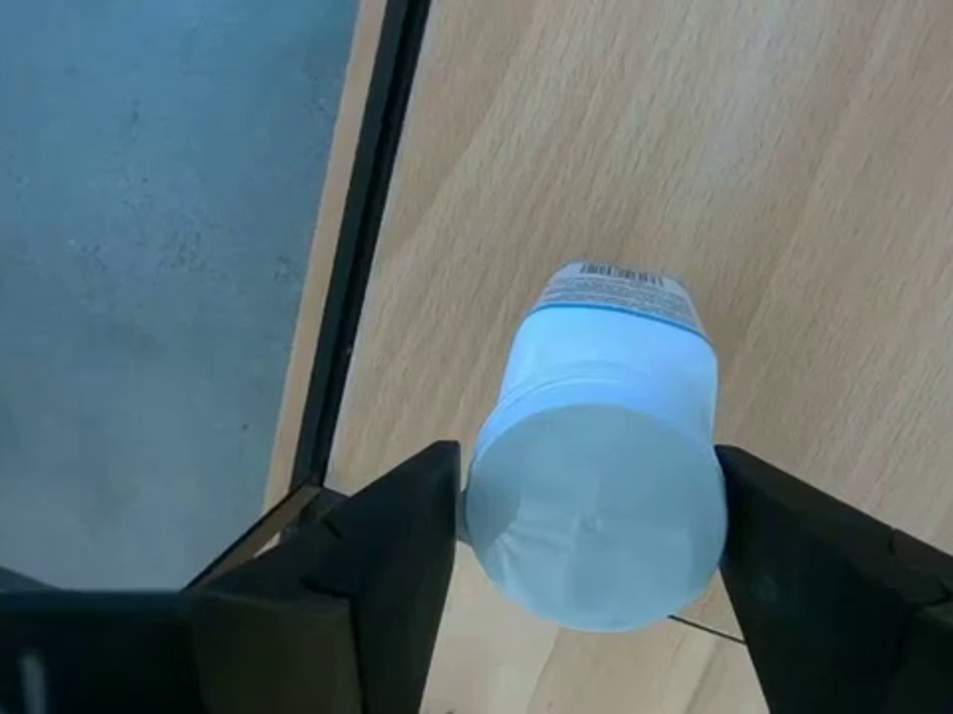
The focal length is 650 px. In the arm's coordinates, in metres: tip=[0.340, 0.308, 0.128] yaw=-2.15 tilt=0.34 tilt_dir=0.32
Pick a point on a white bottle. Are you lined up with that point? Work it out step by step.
White bottle: pixel (596, 502)
Going straight down, the gripper lands at: (588, 475)
Offset right in the image ≈ 0.006 m
Offset up in the image ≈ 0.004 m
Image right, in the arm's axes = (cos(yaw), sin(yaw)) = (cos(-2.15), sin(-2.15)) = (-0.547, -0.837)
Image up, in the arm's axes = (-sin(yaw), cos(yaw)) = (0.837, -0.547)
Move = offset right × image right + offset up × image up = 0.006 × (-0.547, -0.837) + 0.004 × (0.837, -0.547) = (0.000, -0.007) m
Target = tip + move = (0.340, 0.308) + (0.000, -0.007) = (0.340, 0.301) m
Distance to move = √(0.000² + (-0.007)²) = 0.007 m
Lined up (within 0.02 m)? 0.007 < 0.02, so yes
